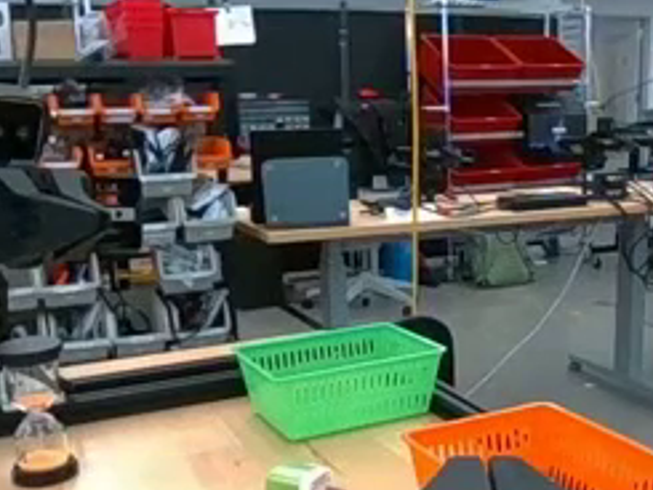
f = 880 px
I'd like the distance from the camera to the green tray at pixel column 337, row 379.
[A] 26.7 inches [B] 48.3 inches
A
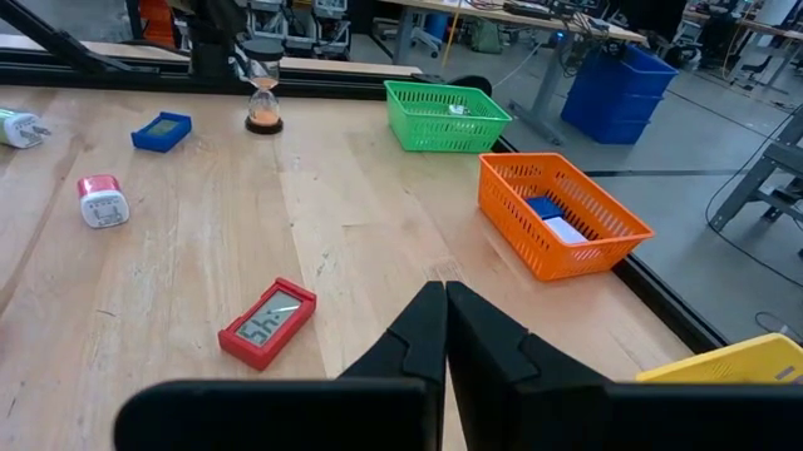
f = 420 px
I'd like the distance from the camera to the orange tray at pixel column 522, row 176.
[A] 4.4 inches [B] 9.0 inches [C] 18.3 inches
C
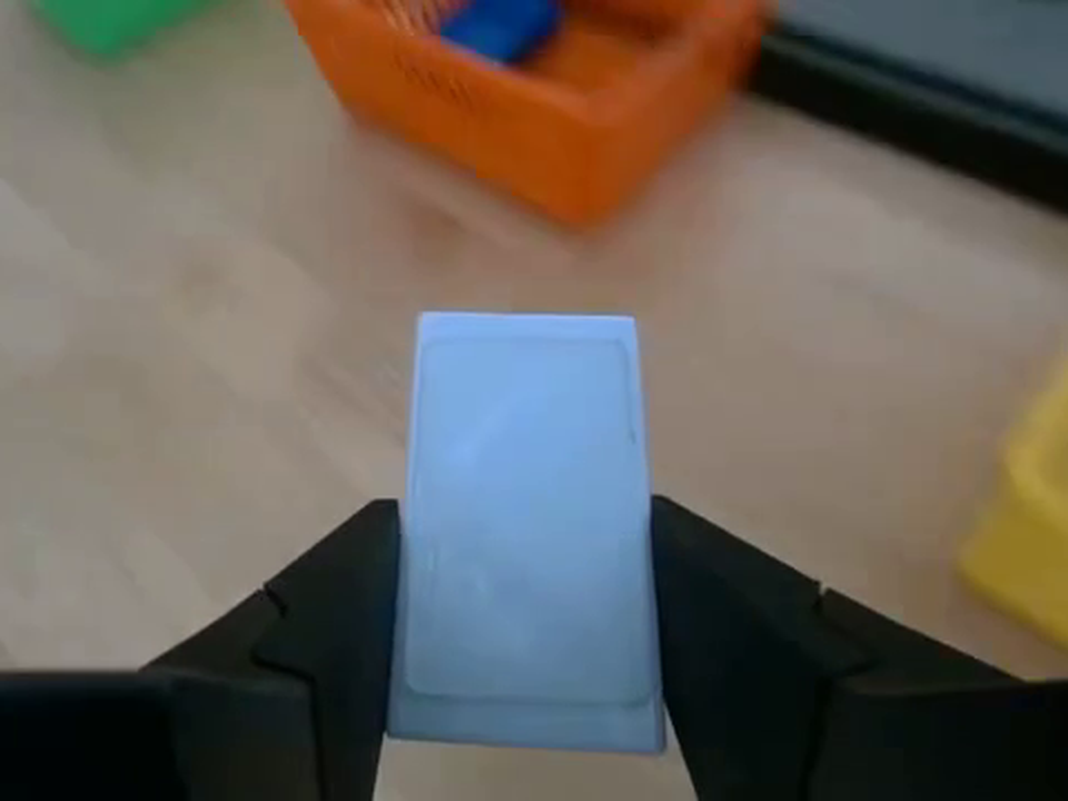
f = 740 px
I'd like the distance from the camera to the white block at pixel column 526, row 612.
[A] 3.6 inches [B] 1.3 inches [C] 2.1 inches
A
